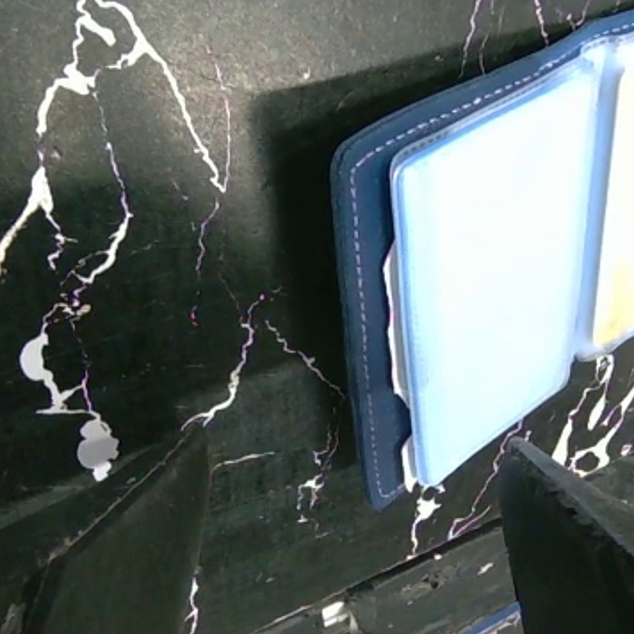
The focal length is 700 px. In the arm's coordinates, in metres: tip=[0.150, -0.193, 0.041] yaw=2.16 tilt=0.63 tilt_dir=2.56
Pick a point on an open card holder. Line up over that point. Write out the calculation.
Open card holder: pixel (515, 262)
Spot straight below the gripper: (289, 380)
Gap right in the image ≈ 0.056 m
Gap up in the image ≈ 0.021 m
Image right, in the arm's axes = (cos(yaw), sin(yaw)) = (cos(2.16), sin(2.16)) = (-0.556, 0.831)
Image up, in the arm's axes = (-sin(yaw), cos(yaw)) = (-0.831, -0.556)
Move = gap right × image right + gap up × image up = 0.056 × (-0.556, 0.831) + 0.021 × (-0.831, -0.556) = (-0.049, 0.035) m
Target = tip + move = (0.150, -0.193) + (-0.049, 0.035) = (0.101, -0.158) m
Length of the move = √((-0.049)² + 0.035²) = 0.060 m
Lined up to begin with (within 0.02 m)? 0.060 ≥ 0.02, so no
